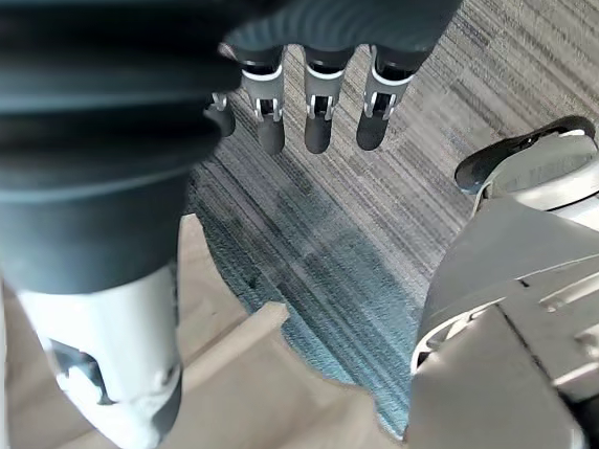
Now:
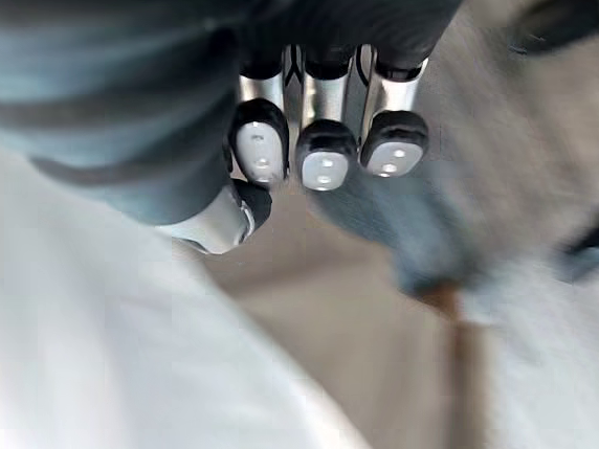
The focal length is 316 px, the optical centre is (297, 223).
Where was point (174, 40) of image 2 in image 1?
on the gripper
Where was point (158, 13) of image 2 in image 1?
on the gripper
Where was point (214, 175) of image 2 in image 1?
on the gripper
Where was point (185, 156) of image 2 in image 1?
on the gripper
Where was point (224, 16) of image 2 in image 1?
on the gripper
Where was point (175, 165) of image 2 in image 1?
on the gripper
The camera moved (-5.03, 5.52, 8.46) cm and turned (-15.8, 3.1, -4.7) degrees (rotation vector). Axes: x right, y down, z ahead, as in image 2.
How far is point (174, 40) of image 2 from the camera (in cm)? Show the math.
Match in image 1: it moves with the camera, so can't triangulate
Depth by eye ~ 4.5 cm
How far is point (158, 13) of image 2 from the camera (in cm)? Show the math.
Match in image 1: it moves with the camera, so can't triangulate
Depth by eye ~ 4.1 cm
